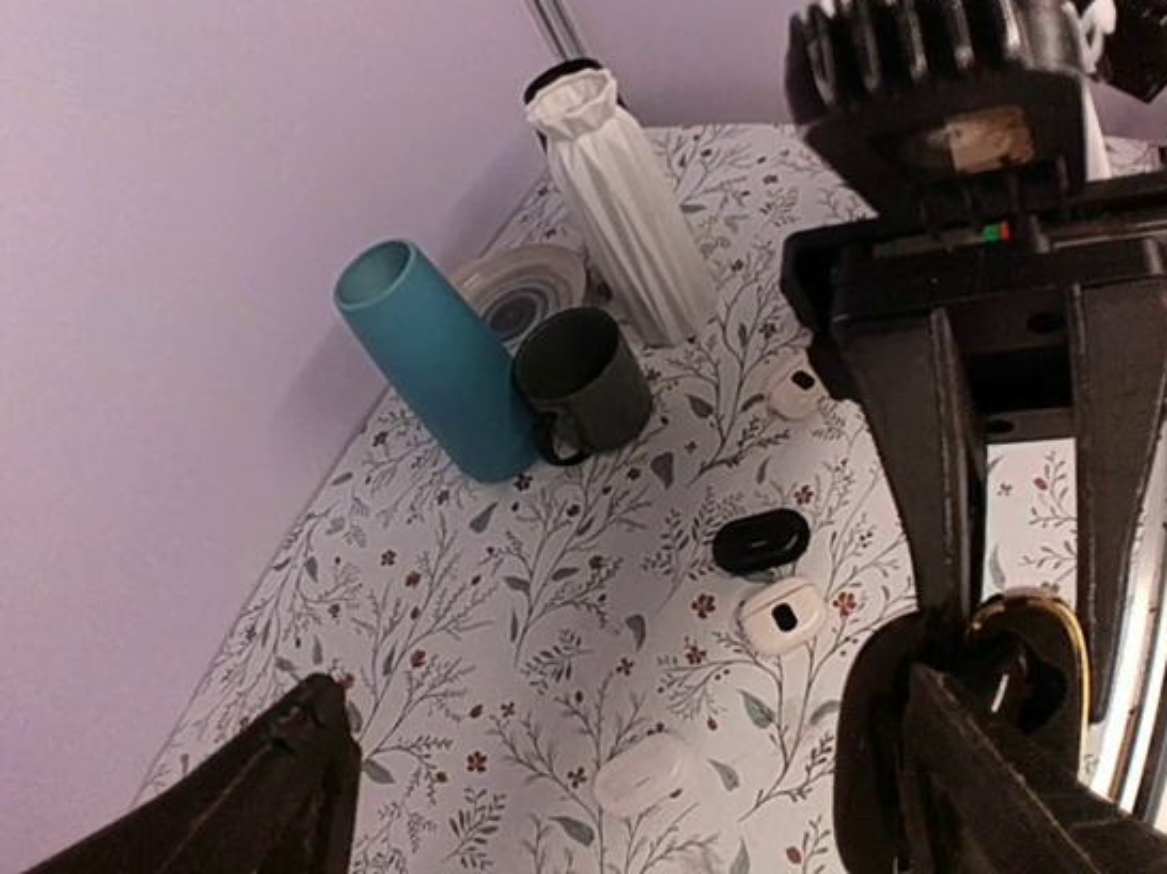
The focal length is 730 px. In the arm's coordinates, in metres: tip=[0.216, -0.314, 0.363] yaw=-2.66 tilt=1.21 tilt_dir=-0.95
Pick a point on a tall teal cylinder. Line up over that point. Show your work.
Tall teal cylinder: pixel (445, 362)
Spot straight below the gripper: (842, 841)
Error right in the picture ~ -0.218 m
Error up in the picture ~ 0.316 m
Picture right, in the arm's axes = (cos(yaw), sin(yaw)) = (cos(-2.66), sin(-2.66)) = (-0.886, -0.463)
Picture up, in the arm's axes = (-sin(yaw), cos(yaw)) = (0.463, -0.886)
Move = error right * picture right + error up * picture up = -0.218 * (-0.886, -0.463) + 0.316 * (0.463, -0.886) = (0.339, -0.179) m
Target = tip + move = (0.216, -0.314) + (0.339, -0.179) = (0.555, -0.493) m
Length of the move = sqrt(0.339**2 + (-0.179)**2) = 0.383 m
Already lined up (within 0.02 m)? 0.383 >= 0.02, so no
